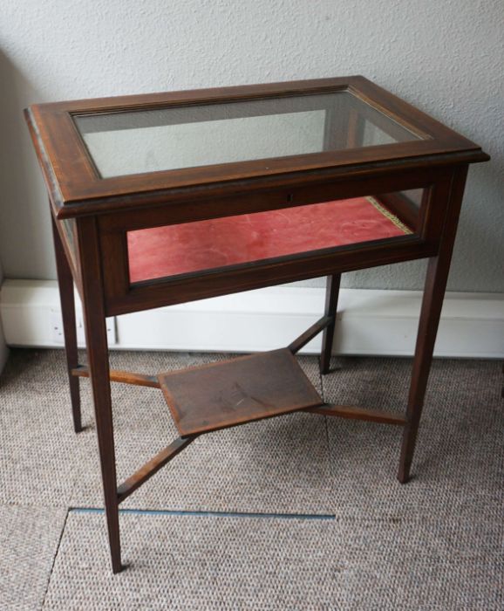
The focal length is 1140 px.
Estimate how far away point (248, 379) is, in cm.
201.8
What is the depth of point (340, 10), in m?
1.98
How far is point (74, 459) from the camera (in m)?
2.04
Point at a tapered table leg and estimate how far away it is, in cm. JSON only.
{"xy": [99, 377], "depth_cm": 162.7}
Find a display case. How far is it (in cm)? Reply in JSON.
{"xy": [242, 233], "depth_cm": 172.1}
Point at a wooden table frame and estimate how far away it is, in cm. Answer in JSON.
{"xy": [249, 192], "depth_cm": 154.6}
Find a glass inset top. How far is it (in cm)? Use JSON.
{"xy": [233, 133], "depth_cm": 170.8}
